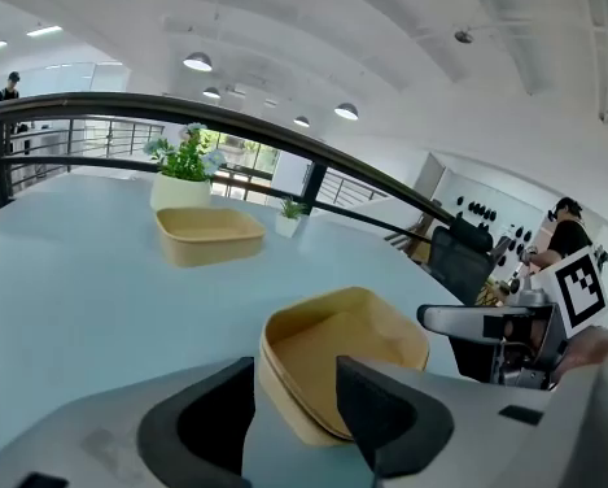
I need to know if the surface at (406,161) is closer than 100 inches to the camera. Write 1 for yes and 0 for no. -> 0
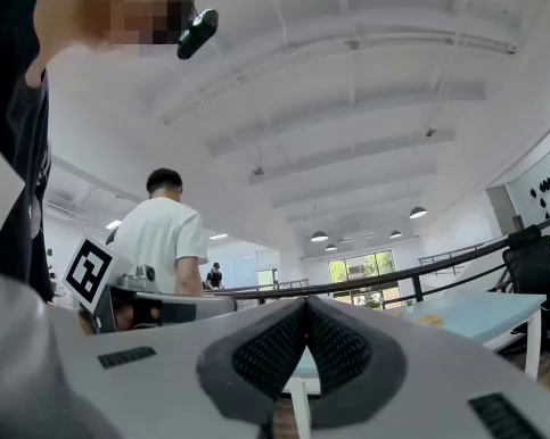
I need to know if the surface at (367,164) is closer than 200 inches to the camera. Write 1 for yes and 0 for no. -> 1
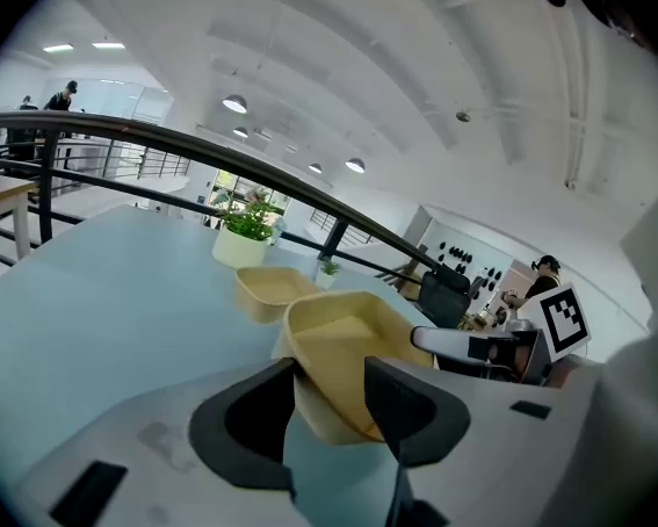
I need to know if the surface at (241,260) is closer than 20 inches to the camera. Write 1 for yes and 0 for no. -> 1
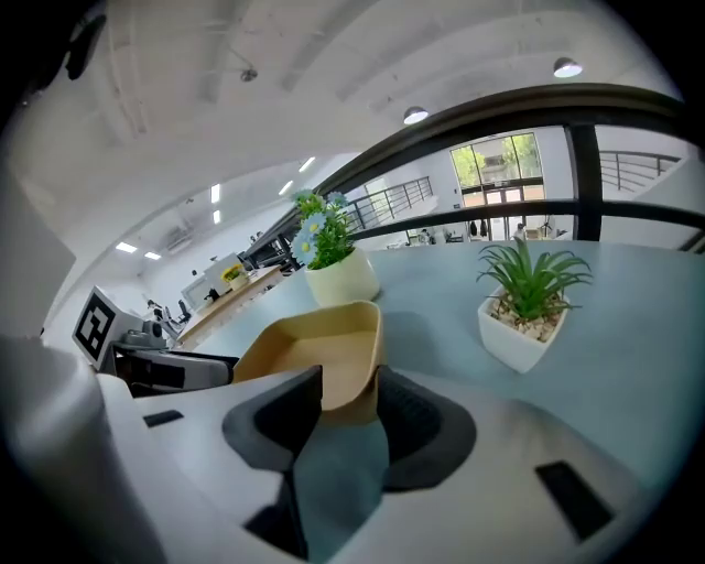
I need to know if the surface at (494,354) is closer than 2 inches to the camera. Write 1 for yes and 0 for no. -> 0
